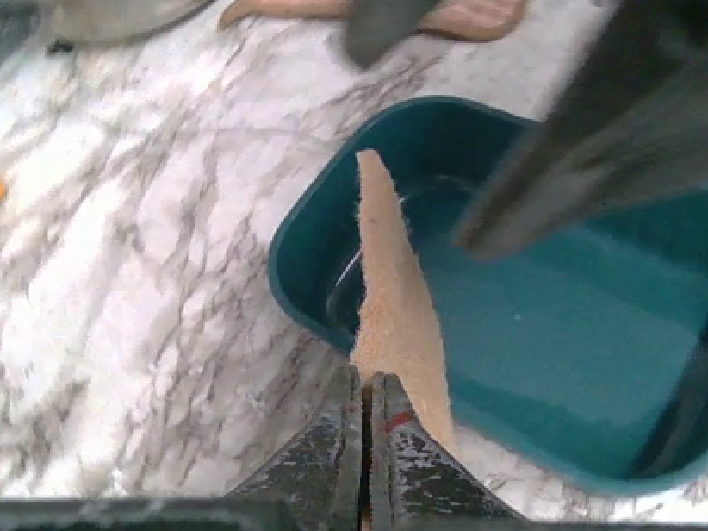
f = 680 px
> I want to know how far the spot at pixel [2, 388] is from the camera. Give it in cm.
44.6
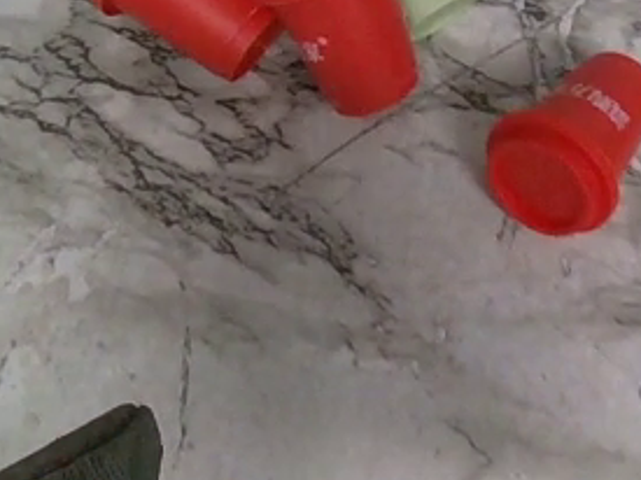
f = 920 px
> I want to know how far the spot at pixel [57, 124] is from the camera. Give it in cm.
24.7
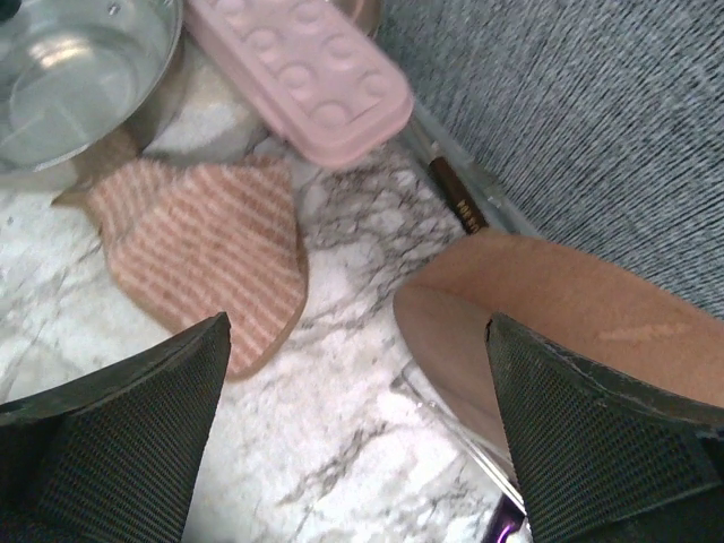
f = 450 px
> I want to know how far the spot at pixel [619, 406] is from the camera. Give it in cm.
7.5
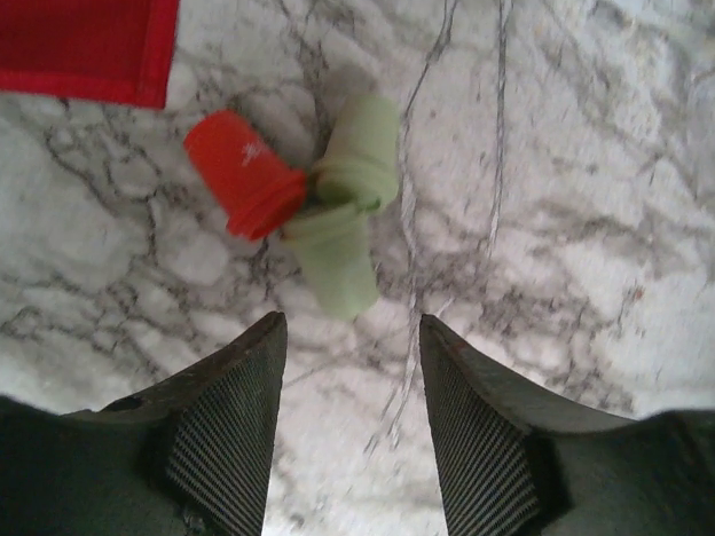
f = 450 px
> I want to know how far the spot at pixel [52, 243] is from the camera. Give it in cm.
16.6
